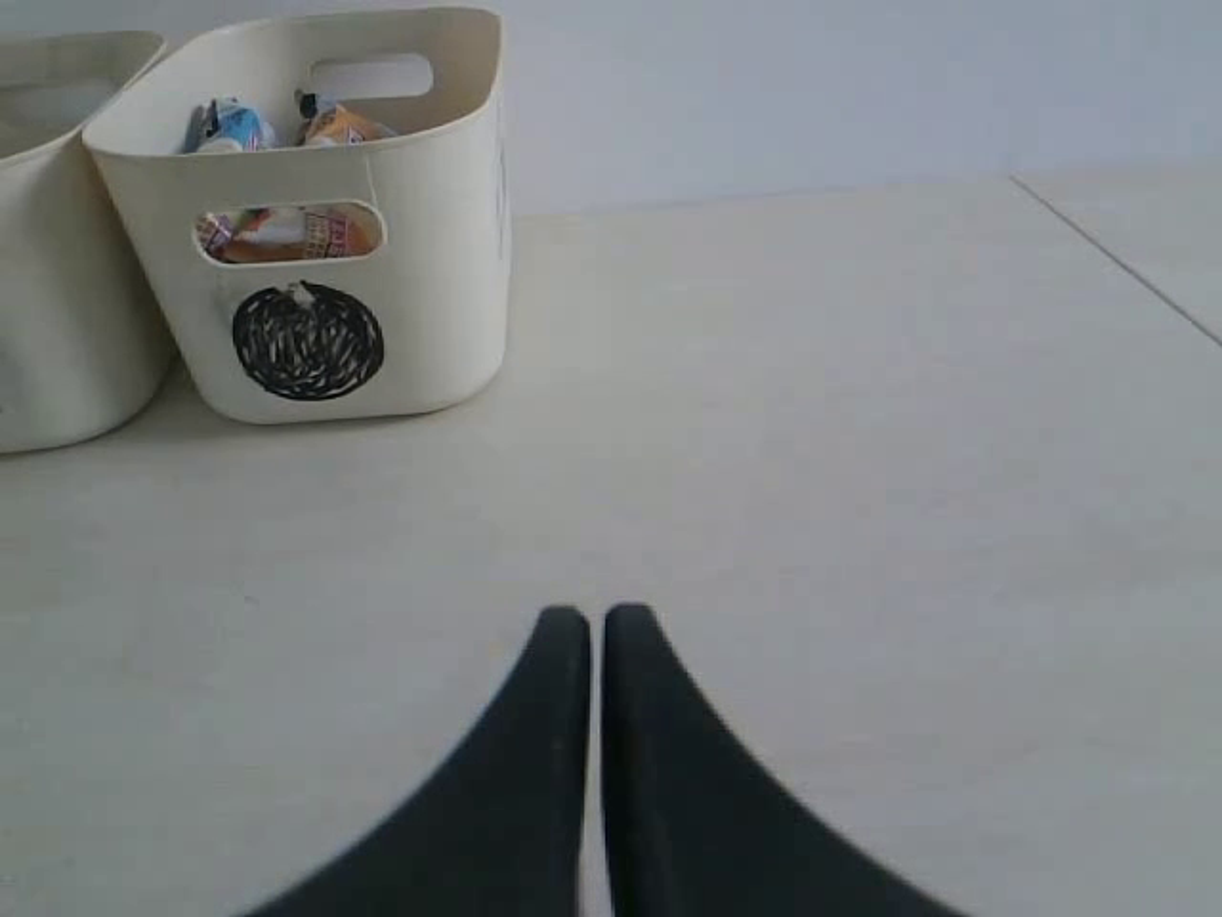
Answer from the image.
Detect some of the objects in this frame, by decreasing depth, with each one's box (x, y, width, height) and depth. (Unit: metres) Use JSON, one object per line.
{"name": "blue snack bag", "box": [187, 97, 90, 56], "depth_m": 0.502}
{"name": "white storage bin", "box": [0, 32, 172, 421], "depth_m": 0.450}
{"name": "white storage bin", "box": [86, 8, 424, 416], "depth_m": 0.436}

